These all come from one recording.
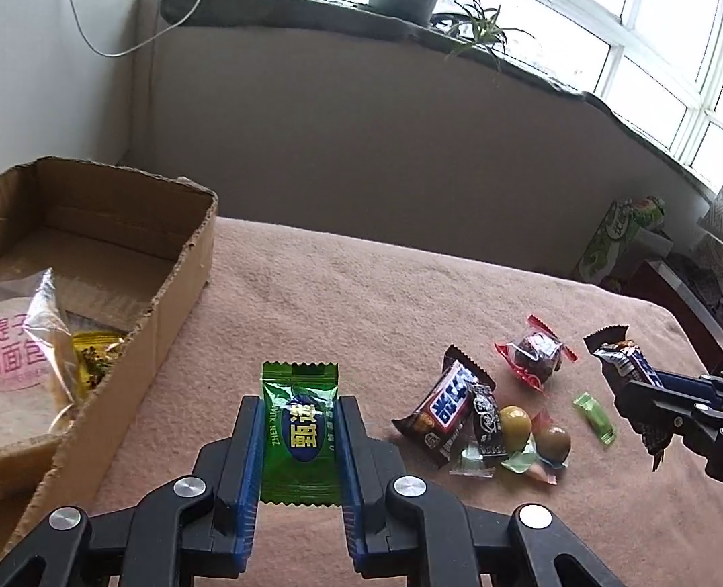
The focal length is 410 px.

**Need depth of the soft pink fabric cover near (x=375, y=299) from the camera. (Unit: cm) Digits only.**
30.8

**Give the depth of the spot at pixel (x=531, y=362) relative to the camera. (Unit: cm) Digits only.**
27.4

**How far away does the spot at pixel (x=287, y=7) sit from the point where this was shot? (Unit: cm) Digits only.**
55.2

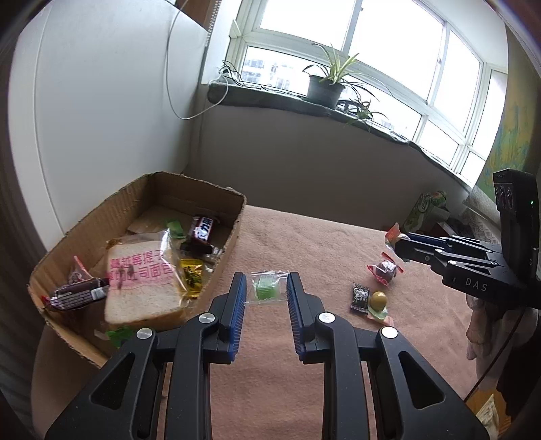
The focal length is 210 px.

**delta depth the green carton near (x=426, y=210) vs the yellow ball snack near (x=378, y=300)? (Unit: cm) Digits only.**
57.0

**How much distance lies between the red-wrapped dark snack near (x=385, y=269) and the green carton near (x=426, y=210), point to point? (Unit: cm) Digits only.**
82.6

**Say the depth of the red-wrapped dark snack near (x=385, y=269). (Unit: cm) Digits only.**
28.4

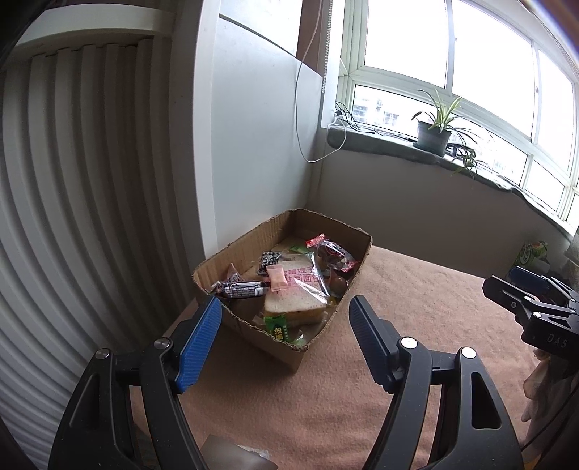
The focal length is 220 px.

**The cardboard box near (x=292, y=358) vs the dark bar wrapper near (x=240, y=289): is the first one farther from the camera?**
no

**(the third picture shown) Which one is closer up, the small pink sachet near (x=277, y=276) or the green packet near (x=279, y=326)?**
green packet

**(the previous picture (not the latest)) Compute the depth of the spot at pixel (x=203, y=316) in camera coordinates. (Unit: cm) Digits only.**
7.9

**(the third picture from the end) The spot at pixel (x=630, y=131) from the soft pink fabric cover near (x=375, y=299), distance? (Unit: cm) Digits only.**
88.3

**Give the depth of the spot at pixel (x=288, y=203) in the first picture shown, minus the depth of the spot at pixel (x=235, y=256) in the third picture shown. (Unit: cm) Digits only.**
46.0

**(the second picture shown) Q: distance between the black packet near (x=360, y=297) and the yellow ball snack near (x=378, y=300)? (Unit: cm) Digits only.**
2.7

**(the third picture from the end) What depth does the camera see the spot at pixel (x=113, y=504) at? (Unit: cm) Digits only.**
14.1

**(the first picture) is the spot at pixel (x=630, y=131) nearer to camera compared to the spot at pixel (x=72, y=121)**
no

